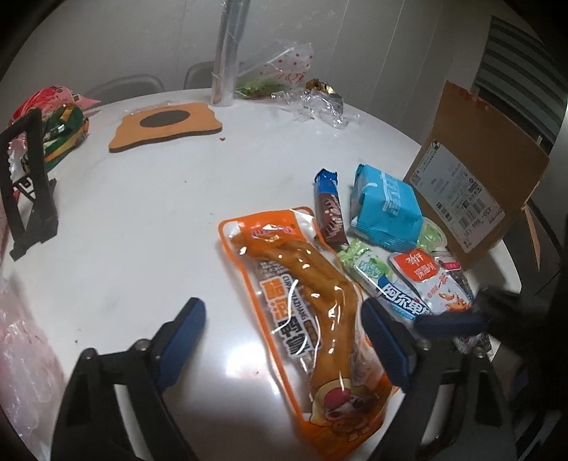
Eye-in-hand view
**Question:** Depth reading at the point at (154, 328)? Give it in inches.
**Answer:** 4.4

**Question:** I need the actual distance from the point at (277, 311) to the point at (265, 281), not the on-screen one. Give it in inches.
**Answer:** 0.8

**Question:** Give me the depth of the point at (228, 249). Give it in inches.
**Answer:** 6.0

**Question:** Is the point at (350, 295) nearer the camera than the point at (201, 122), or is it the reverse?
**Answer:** point at (350, 295)

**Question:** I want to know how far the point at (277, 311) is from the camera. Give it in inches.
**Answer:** 4.9

